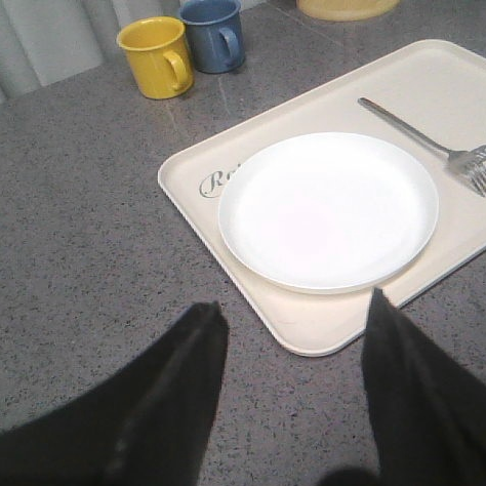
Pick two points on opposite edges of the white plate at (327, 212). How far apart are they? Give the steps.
Actual size ≈ 18.1 cm
Edges: (218, 212), (437, 212)
Apparent size = 437 − 218 = 219 px
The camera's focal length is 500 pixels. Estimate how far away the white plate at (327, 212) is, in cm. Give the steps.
Depth = focal length × actual size ÷ apparent size = 500 × 18.1 ÷ 219 = 41.3 cm
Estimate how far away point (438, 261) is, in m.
0.389
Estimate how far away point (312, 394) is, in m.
0.330
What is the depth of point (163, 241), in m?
0.437
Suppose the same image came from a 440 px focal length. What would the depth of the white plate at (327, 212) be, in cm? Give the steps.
Depth = focal length × actual size ÷ apparent size = 440 × 18.1 ÷ 219 = 36.4 cm
